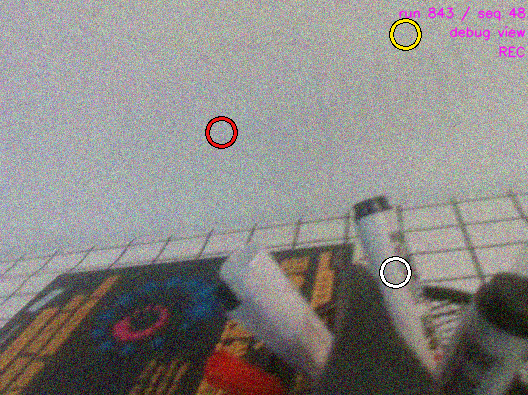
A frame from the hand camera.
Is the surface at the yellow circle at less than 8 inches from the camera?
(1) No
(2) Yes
(1) No
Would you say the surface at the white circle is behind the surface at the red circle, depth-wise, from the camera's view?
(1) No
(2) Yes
(1) No
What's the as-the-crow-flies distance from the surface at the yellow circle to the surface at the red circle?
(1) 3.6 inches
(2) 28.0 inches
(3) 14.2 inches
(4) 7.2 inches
(4) 7.2 inches
